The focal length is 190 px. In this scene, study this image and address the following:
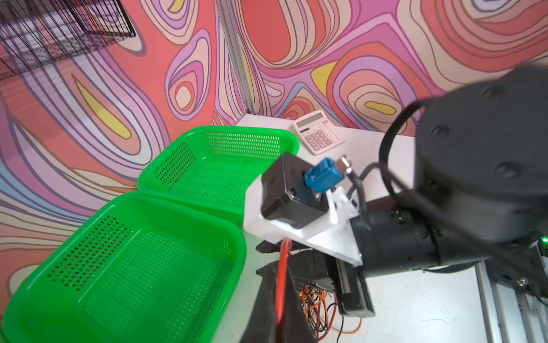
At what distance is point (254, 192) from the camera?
0.120 m

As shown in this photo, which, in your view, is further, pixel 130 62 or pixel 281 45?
pixel 281 45

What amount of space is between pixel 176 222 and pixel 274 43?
0.587m

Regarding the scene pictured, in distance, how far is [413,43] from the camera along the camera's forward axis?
1.580 feet

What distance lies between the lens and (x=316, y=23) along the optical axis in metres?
0.549

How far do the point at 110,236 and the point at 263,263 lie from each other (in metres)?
0.361

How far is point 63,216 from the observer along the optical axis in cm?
40.3

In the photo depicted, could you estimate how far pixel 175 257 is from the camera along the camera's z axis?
428mm

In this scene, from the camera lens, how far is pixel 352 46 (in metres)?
0.546

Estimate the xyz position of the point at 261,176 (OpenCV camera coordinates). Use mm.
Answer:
(-9, 5, 121)

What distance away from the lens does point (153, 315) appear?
35.9 cm

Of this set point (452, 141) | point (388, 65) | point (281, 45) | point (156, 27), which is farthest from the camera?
point (281, 45)

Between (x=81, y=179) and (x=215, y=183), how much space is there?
28.6cm

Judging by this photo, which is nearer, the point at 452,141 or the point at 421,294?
the point at 452,141

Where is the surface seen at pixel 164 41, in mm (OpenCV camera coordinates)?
(-297, -317, 512)

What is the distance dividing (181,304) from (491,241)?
444 mm

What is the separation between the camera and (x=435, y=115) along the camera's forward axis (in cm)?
9.6
